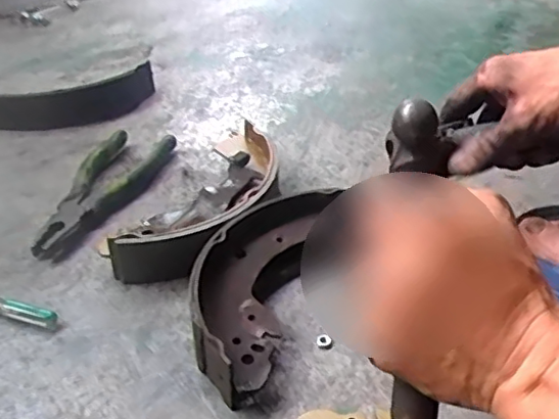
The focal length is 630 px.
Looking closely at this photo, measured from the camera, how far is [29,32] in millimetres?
1146

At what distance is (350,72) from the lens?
82.1 centimetres

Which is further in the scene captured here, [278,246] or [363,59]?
[363,59]

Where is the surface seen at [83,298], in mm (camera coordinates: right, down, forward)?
(-144, 65, 463)

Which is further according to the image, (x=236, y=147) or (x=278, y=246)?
(x=236, y=147)

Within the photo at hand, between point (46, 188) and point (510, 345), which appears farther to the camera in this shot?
point (46, 188)

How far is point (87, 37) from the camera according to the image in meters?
1.060

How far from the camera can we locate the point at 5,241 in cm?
51.1

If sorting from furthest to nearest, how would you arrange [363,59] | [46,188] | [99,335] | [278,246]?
[363,59] → [46,188] → [278,246] → [99,335]

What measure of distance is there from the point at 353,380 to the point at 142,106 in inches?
17.69

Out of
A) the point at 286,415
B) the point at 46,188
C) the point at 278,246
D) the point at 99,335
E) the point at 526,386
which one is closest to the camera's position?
the point at 526,386

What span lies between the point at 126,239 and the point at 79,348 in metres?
0.083

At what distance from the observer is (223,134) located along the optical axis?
0.689m

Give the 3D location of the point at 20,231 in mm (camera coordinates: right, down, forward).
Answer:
(-212, 18, 518)

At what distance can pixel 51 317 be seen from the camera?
0.439m

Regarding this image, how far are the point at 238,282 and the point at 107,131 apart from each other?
1.019ft

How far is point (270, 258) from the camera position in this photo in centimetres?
47.7

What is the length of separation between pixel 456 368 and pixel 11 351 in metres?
0.293

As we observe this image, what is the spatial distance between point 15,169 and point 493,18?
2.382 feet

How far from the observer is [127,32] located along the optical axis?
3.529 ft

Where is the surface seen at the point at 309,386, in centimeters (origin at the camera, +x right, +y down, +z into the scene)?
(1.9, 11.5, 41.0)

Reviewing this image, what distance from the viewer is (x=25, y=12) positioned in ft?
4.069

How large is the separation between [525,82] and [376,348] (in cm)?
24.2
